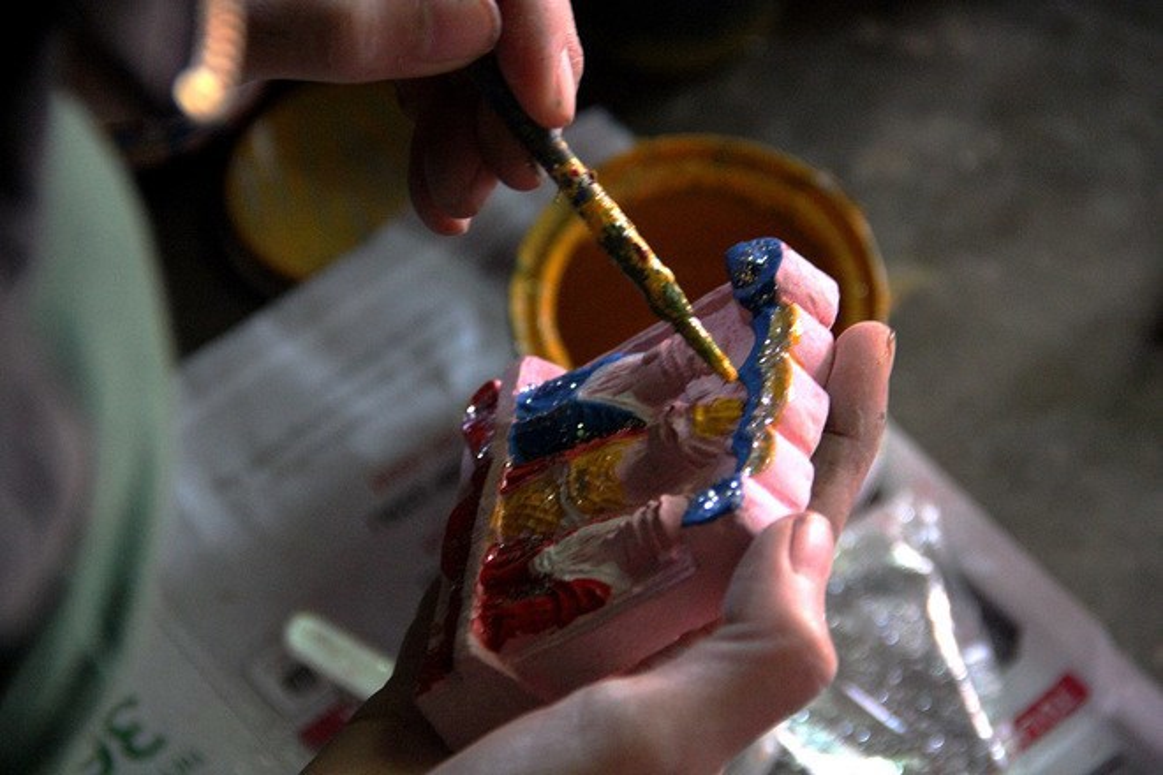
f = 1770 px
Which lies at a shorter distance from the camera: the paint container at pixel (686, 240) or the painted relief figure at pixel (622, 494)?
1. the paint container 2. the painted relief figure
2
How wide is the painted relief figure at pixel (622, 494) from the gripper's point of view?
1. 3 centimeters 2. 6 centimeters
2
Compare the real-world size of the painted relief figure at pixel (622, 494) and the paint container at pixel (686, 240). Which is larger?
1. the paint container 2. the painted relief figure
2
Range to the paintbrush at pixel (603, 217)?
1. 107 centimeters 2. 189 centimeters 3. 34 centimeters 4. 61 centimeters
3
